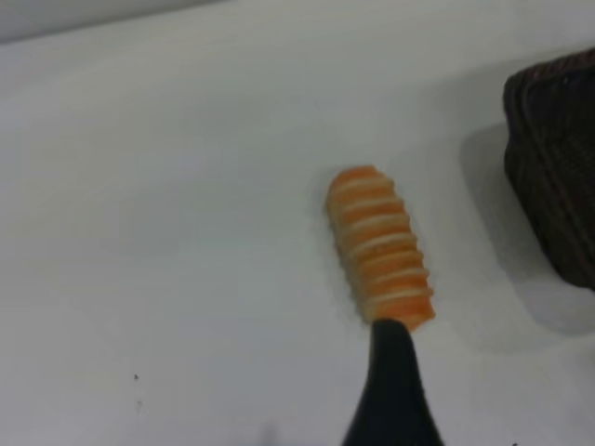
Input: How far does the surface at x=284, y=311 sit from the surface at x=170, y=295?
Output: 9.7 cm
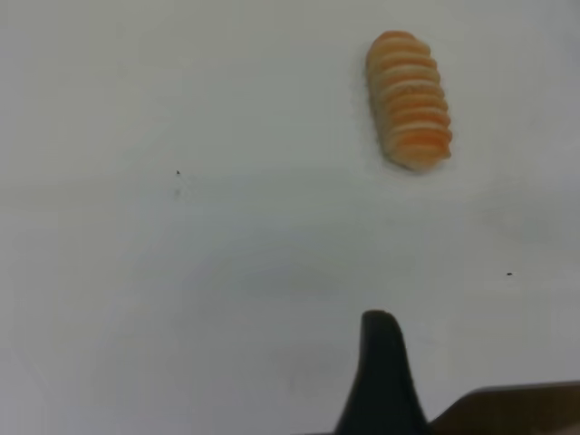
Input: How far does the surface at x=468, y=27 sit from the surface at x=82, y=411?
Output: 50.3 cm
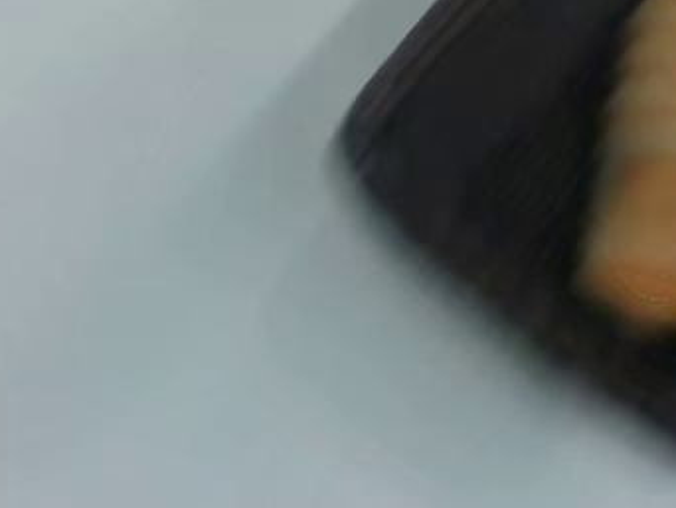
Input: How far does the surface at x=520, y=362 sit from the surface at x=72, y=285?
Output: 21.3 cm
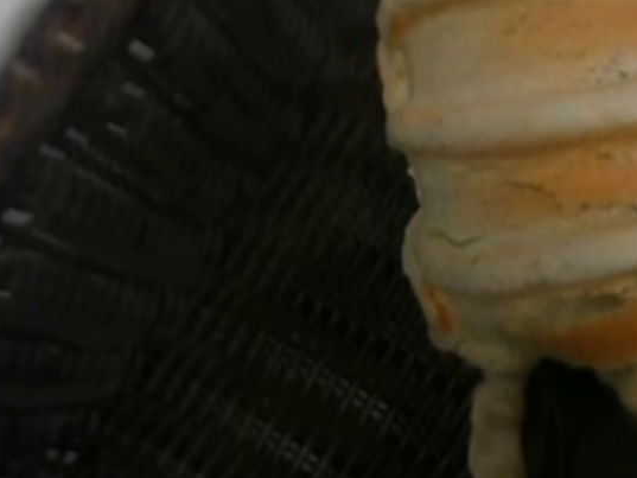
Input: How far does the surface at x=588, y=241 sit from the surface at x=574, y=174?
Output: 0.9 cm
